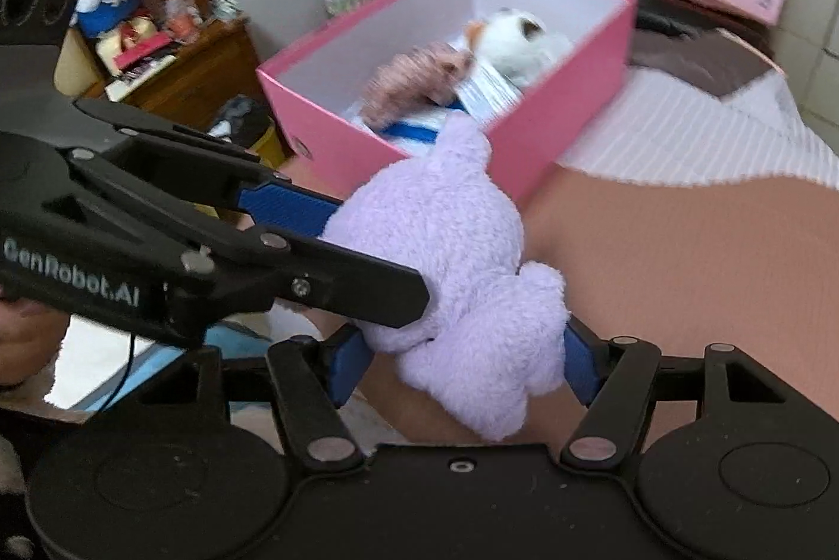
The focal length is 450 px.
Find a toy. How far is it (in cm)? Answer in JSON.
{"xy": [448, 252], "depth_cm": 13.0}
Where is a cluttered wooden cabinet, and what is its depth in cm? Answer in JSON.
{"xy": [180, 66], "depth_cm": 99.1}
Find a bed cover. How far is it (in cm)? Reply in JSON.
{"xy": [722, 276], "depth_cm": 29.6}
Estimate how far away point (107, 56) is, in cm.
90.7
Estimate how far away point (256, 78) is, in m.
1.19
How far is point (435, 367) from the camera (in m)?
0.13
